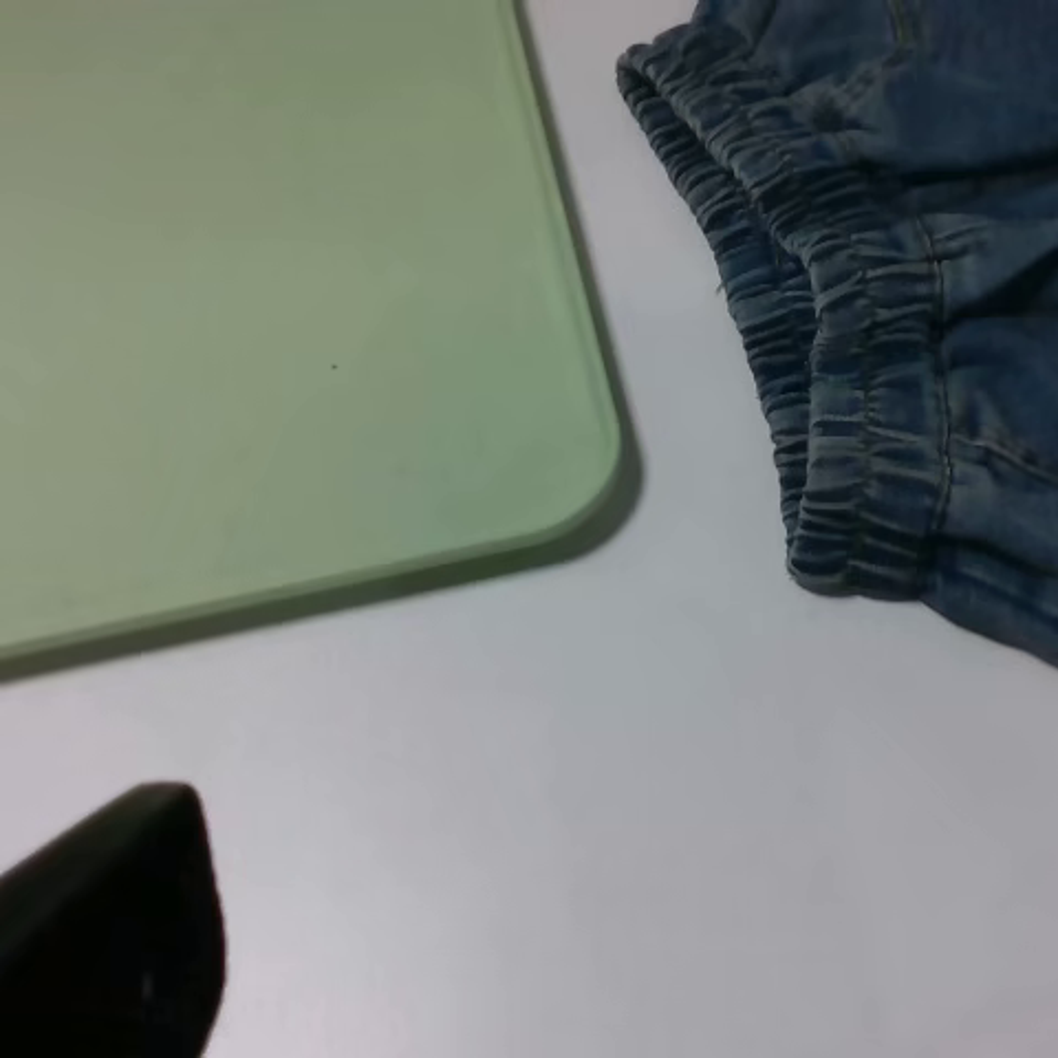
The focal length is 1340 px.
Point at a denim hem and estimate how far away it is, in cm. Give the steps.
Pixel: (829, 276)
Edge pixels: (739, 330), (936, 260)
Size in the image = √((936 − 739)² + (330 − 260)²) = 209 px
Real size ≈ 6.6 cm
Depth = focal length × real size ÷ size in the image = 1340 × 6.6 ÷ 209 = 42.3 cm
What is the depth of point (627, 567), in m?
0.403
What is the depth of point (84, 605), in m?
0.393
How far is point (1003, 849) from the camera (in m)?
0.358
